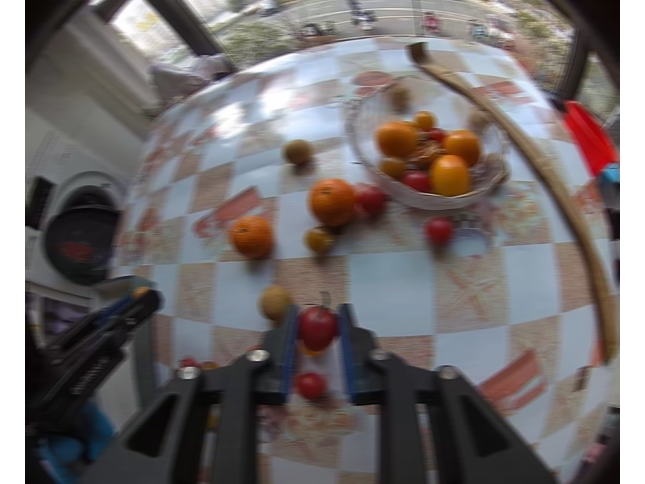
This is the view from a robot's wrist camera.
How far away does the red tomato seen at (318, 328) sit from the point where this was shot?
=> about 10.9 centimeters
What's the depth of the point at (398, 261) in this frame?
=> about 16.7 centimeters
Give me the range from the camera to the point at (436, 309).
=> about 14.8 centimeters
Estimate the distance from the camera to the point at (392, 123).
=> about 16.0 centimeters
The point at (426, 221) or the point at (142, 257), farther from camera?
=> the point at (142, 257)
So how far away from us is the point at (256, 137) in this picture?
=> about 25.2 centimeters
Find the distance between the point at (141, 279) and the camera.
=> about 22.5 centimeters
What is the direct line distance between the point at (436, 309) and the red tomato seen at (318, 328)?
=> about 9.6 centimeters
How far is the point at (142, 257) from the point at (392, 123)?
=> about 36.2 centimeters
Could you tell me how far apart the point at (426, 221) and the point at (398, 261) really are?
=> about 4.1 centimeters
